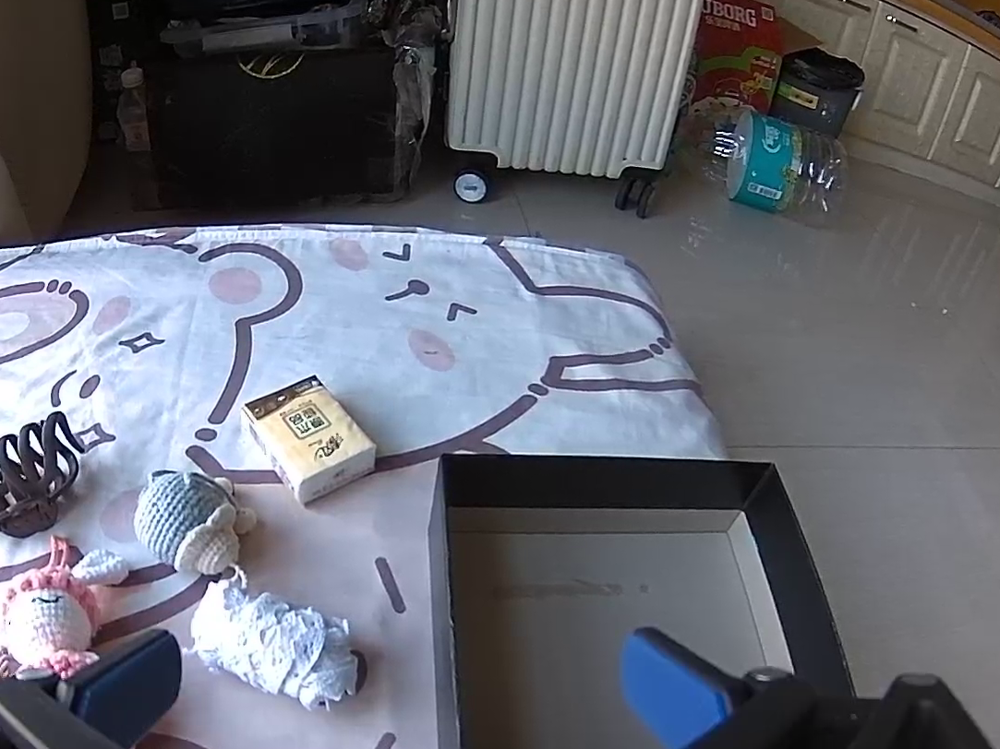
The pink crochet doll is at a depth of 30.0 cm.
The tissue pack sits 41.2 cm from the camera.
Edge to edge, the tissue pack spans 5.8 cm.
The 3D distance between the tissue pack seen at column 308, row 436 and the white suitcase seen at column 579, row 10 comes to 76.9 cm.
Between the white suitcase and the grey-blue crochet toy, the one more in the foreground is the grey-blue crochet toy.
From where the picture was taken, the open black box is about 37.4 cm away.
